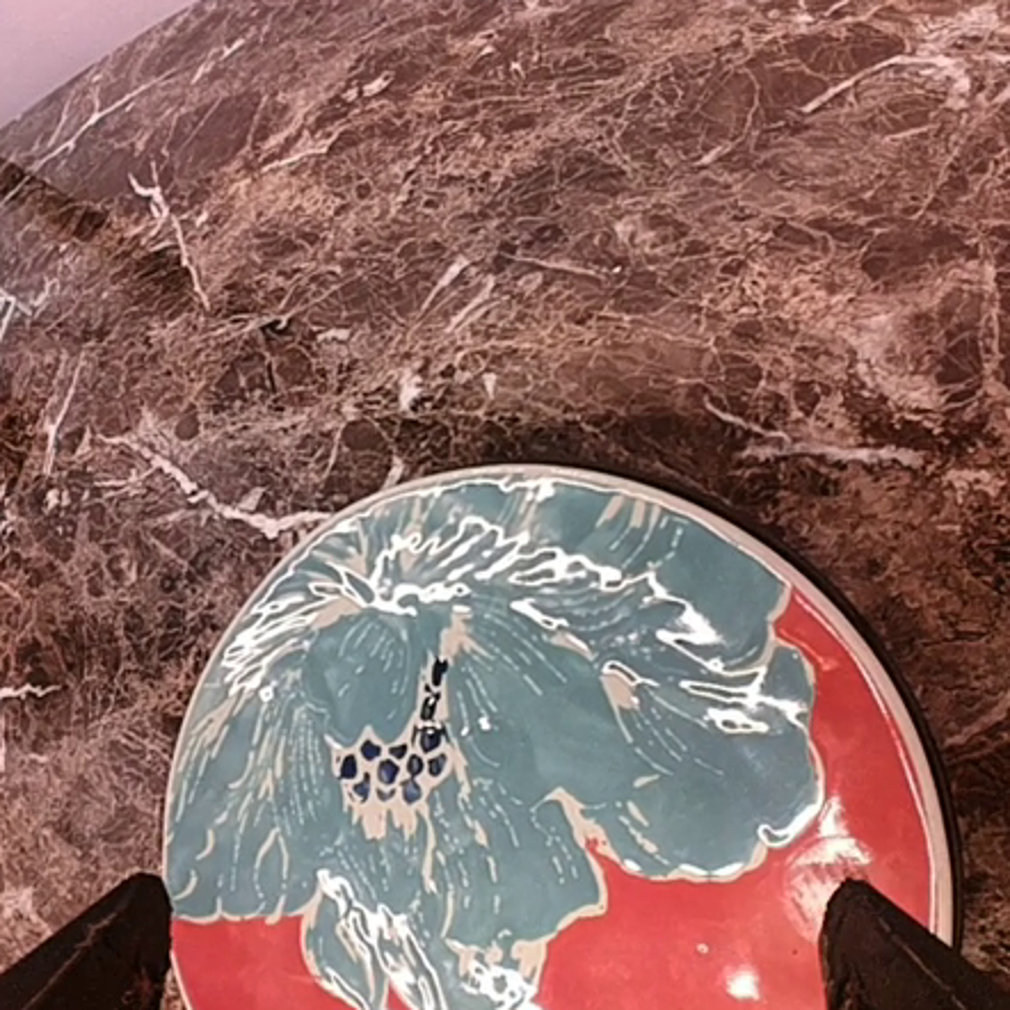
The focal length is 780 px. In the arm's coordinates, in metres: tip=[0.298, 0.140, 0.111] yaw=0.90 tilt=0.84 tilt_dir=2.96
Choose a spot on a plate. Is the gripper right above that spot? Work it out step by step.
Plate: pixel (540, 764)
Going straight down, the gripper lands at: (666, 855)
Error right in the image ≈ -0.031 m
Error up in the image ≈ 0.021 m
Image right, in the arm's axes = (cos(yaw), sin(yaw)) = (cos(0.90), sin(0.90)) = (0.622, 0.783)
Image up, in the arm's axes = (-sin(yaw), cos(yaw)) = (-0.783, 0.622)
Move = error right × image right + error up × image up = -0.031 × (0.622, 0.783) + 0.021 × (-0.783, 0.622) = (-0.036, -0.011) m
New position = tip + move = (0.298, 0.140) + (-0.036, -0.011) = (0.262, 0.129) m
Distance to move = √((-0.036)² + (-0.011)²) = 0.038 m
Lined up (within 0.02 m)? 0.038 ≥ 0.02, so no
